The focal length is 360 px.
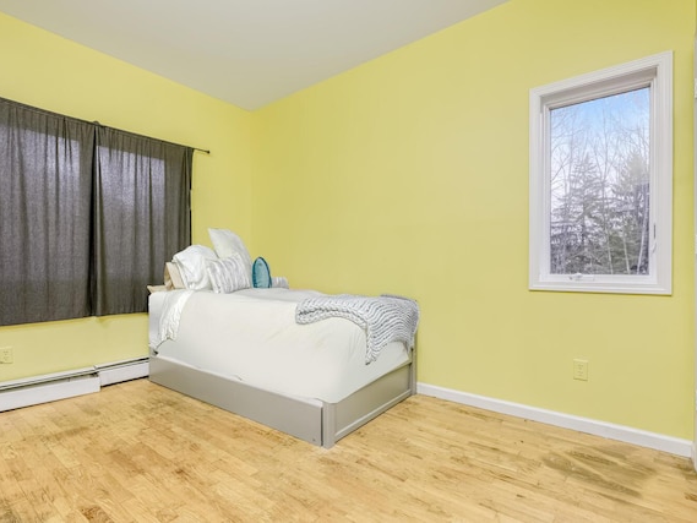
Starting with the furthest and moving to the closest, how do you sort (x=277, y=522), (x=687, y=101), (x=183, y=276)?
1. (x=183, y=276)
2. (x=687, y=101)
3. (x=277, y=522)

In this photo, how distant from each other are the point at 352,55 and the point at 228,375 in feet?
8.52

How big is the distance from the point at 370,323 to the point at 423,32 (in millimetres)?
2125

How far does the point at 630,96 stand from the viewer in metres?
2.05

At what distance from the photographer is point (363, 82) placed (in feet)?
9.94

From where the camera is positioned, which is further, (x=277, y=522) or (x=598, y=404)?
(x=598, y=404)

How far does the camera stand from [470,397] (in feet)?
8.00

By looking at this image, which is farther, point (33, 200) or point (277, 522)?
point (33, 200)

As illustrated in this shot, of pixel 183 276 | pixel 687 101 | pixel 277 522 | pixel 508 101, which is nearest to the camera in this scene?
pixel 277 522

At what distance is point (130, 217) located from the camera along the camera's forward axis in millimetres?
3019

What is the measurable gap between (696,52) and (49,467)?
3620 millimetres

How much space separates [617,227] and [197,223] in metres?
3.40

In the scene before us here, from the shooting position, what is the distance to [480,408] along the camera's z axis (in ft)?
7.84

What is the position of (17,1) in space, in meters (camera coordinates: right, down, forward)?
(-2.12, -1.67, 2.32)

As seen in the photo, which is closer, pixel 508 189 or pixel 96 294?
pixel 508 189

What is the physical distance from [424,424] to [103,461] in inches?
66.5

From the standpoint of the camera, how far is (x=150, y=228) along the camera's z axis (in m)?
3.15

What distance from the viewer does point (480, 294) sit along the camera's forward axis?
7.91 ft

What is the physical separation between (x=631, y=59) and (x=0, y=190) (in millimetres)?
3864

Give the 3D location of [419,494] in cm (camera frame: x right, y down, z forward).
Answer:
(30, 97, 151)

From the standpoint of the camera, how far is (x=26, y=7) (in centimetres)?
238

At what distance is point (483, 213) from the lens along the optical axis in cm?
240

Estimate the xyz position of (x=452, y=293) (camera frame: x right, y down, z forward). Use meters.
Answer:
(0.73, 0.22, 2.53)
